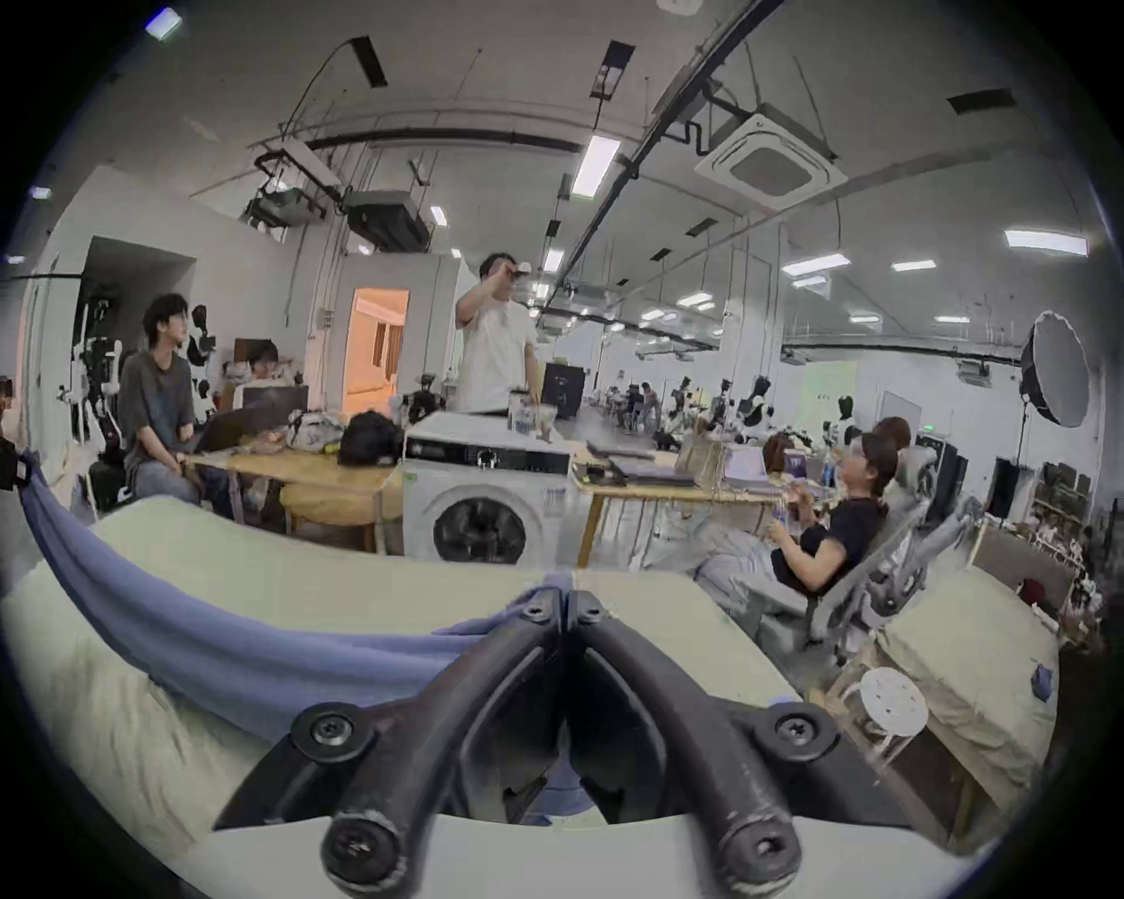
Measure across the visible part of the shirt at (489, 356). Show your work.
Real span ≈ 31.3 cm
Endpoints: (463, 353), (524, 360)
Apparent span = √((524 − 463)² + (360 − 353)²) = 61 px
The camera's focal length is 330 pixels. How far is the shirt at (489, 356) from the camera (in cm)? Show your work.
Distance = focal length × real span ÷ apparent span = 330 × 31.3 ÷ 61 = 169.3 cm
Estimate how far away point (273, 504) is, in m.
1.276
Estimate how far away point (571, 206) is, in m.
6.174
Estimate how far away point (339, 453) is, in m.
0.969
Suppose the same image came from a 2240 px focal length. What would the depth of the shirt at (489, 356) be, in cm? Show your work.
Distance = focal length × real span ÷ apparent span = 2240 × 31.3 ÷ 61 = 1149.4 cm
